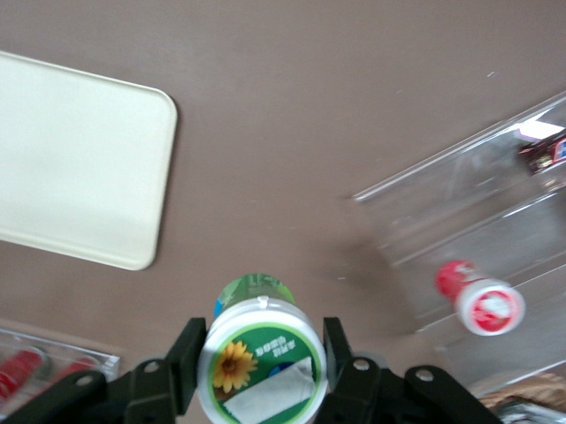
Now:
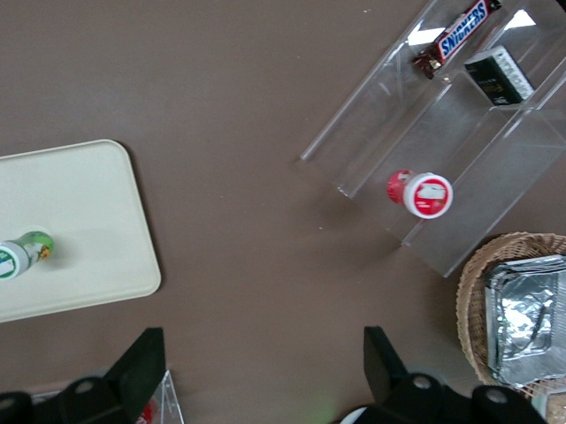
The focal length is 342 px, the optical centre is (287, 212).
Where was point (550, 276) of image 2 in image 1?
out of view
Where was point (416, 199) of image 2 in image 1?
[474, 307]
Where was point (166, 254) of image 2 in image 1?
[168, 236]
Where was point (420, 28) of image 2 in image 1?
[540, 118]
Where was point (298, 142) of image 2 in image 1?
[358, 180]
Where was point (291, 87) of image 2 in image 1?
[377, 119]
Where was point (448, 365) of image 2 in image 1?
out of view
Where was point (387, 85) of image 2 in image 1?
[480, 161]
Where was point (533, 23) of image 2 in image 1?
out of view
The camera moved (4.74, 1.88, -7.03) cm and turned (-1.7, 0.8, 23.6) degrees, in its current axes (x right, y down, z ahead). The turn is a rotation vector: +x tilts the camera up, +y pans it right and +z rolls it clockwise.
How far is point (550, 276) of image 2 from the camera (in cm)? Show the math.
Match in image 1: out of view, so can't triangulate
Estimated depth: about 57.0 cm
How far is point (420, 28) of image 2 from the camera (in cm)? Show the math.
Match in image 1: (540, 118)
Lens distortion: small
Without the rotation = (540, 118) rotated by (1.7, -0.8, -23.6) degrees = (475, 15)
Disparity in x = 475 - 420 = 55 px
Pixels from centre = 475 - 287 = 188 px
Depth = (focal length * move right - pixels from centre * move ahead) / disparity = (342 * 4.74 - 188 * (-7.03)) / 55 = (1621.08 - (-1321.64)) / 55 = 2942.72 / 55 = 53.5 cm
